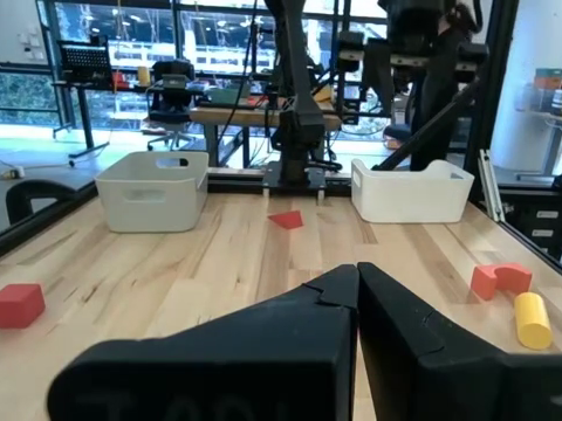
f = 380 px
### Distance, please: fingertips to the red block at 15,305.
about 382 mm

